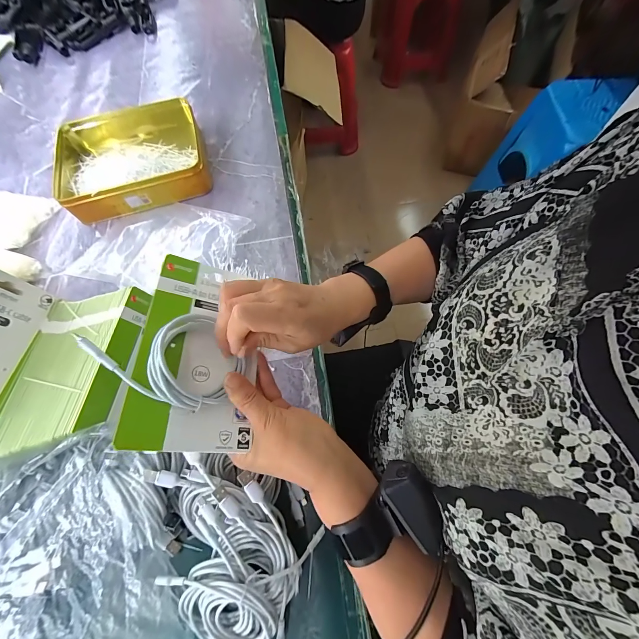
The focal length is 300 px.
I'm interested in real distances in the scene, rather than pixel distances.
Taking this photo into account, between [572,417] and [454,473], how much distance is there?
86 mm

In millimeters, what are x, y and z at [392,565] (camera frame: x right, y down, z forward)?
(62, 209, 258)

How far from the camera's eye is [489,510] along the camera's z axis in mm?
192

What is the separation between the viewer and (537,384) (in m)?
0.202

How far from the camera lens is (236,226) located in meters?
0.514

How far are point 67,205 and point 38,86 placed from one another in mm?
522

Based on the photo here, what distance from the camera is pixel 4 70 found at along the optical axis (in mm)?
756

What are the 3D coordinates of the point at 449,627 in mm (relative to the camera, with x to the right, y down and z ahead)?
(98, 234, 230)

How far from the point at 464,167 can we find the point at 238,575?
5.701ft

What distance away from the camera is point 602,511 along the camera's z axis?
15.5 cm

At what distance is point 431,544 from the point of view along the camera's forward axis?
24.6 cm

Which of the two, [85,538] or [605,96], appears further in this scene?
[605,96]

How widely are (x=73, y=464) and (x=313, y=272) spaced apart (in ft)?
3.608

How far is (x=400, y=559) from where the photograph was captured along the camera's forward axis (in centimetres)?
26.1

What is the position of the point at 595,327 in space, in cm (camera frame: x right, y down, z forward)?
(16.2, 0.5, 17.8)

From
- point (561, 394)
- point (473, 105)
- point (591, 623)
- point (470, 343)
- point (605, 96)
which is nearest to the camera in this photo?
point (591, 623)

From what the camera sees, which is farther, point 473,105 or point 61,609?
point 473,105

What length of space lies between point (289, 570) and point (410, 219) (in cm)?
152.3

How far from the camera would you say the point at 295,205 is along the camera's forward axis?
54.7cm

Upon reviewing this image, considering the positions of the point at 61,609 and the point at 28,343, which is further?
the point at 28,343

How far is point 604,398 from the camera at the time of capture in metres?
0.159

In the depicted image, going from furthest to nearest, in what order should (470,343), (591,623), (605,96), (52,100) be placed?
(605,96) → (52,100) → (470,343) → (591,623)

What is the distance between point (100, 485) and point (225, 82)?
0.812 m
